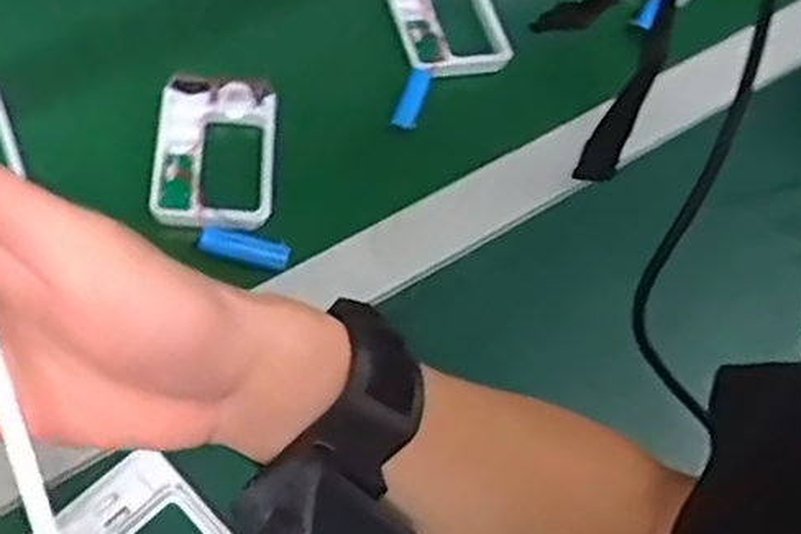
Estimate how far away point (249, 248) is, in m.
0.506
